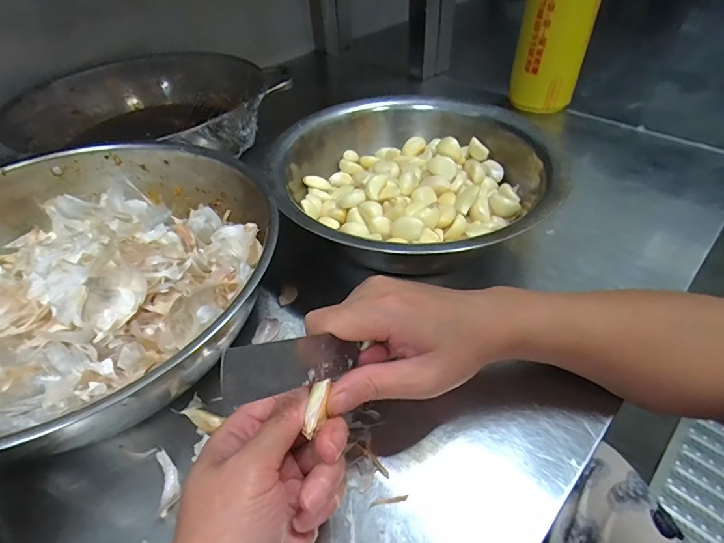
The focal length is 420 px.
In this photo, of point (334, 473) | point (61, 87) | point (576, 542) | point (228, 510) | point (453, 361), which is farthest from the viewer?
point (61, 87)

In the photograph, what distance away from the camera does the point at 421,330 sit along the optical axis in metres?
0.232

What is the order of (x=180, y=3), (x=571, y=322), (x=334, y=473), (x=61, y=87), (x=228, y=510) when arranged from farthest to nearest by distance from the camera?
(x=180, y=3)
(x=61, y=87)
(x=571, y=322)
(x=334, y=473)
(x=228, y=510)

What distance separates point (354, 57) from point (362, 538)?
3.151ft

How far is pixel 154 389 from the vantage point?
29.0cm

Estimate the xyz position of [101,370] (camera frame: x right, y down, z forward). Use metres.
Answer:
(-0.173, 0.065, 0.279)

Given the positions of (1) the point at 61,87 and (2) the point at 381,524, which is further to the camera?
(1) the point at 61,87

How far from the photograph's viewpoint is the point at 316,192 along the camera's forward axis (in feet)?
1.459

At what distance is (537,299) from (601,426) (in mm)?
102

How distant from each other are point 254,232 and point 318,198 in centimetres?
8.7

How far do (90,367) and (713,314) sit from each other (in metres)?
0.414

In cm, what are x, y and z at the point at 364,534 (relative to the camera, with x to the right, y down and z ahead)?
(0.1, 15.6, 24.8)

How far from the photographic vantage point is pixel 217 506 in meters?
0.172

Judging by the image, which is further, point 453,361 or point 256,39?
point 256,39

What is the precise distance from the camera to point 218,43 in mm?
987

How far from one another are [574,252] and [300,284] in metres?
0.273

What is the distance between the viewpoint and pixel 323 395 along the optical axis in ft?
0.743

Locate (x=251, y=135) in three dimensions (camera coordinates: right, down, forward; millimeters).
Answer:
(-141, -175, 538)

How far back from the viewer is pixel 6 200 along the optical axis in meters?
0.408

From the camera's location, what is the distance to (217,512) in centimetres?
17.1

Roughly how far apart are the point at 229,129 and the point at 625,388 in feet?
1.535

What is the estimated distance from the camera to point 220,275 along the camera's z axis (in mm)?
338

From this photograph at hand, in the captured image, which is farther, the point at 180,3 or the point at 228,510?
the point at 180,3
